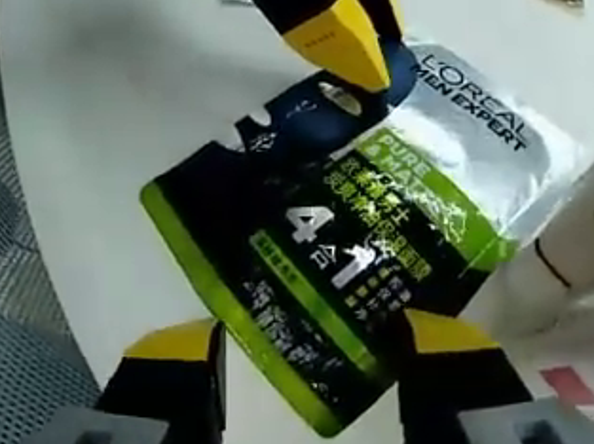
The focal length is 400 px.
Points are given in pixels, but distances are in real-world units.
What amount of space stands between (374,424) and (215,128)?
0.13 m

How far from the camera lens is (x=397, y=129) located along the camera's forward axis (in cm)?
15.5

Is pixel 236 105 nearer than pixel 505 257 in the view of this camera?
No

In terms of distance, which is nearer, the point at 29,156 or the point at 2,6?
the point at 29,156

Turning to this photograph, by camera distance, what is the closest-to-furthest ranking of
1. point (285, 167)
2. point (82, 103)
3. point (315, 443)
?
point (315, 443)
point (285, 167)
point (82, 103)

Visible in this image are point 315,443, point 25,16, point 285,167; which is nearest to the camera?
point 315,443

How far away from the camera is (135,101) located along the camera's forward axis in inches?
6.76

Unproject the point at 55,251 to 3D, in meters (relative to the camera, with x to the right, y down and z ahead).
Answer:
(-0.098, 0.016, 0.144)

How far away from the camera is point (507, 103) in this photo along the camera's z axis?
0.16 meters

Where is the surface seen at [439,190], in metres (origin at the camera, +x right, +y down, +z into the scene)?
(0.053, -0.011, 0.143)

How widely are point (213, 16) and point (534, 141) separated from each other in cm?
17.5

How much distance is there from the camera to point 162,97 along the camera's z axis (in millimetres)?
171

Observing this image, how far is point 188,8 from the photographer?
198 mm

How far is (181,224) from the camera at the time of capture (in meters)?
0.14

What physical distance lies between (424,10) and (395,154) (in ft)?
0.33

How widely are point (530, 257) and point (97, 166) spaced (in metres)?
0.17

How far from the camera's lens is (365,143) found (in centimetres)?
15.3

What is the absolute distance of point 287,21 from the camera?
11.6 centimetres

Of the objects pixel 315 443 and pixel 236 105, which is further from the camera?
pixel 236 105

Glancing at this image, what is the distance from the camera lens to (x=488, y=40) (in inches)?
7.00

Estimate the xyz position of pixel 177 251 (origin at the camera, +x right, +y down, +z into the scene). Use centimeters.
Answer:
(-4.3, 1.2, 14.2)

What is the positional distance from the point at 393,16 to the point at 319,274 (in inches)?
4.88

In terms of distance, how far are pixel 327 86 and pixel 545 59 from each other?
0.12 m
